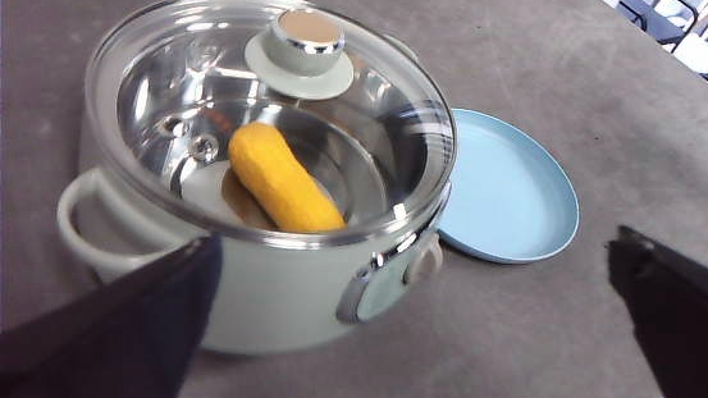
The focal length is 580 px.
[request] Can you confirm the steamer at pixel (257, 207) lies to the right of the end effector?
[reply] No.
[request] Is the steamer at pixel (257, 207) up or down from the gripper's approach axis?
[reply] In the end effector's frame, pointing straight at the steamer at pixel (257, 207) requires the gripper to move down.
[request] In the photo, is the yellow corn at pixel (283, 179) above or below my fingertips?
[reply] The yellow corn at pixel (283, 179) appears above the fingertips in the photo.
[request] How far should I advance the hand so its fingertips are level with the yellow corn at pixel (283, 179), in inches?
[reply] The yellow corn at pixel (283, 179) is 10.1 inches ahead.
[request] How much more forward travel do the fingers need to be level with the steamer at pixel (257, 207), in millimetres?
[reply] Roughly 266 millimetres.
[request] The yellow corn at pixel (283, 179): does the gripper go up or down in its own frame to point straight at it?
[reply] To aim directly at the yellow corn at pixel (283, 179), the end effector must shift, in its own frame, down.
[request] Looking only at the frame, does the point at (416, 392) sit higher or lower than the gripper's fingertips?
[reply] In the frame, the point at (416, 392) appears lower than the gripper's fingertips.
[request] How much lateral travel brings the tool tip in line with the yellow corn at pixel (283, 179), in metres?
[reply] Just about 0.096 metres to the left.
